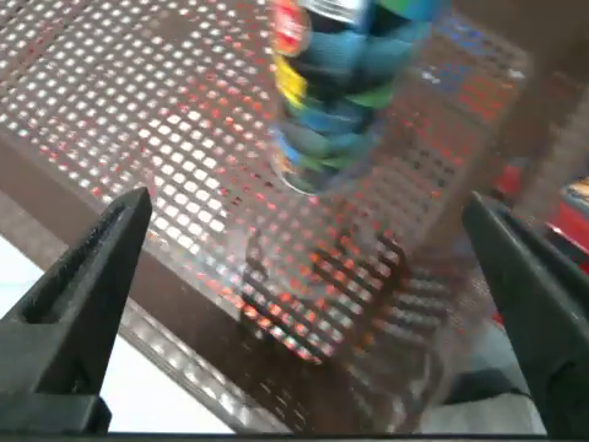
Euclidean distance the can at [342, 85] to the surface at [339, 133] (centimetres):
3
d(the surface at [149, 43], the surface at [308, 243]) (centimetres):
20
Euclidean the surface at [465, 84]–the surface at [237, 33] (centimetres):
18
the surface at [465, 84] observed depth (centimetres):
30
the surface at [42, 343] ↔ the surface at [355, 86] distance (centimetres):
12
the can at [342, 85] compared to the surface at [149, 43], nearer:
can at [342, 85]
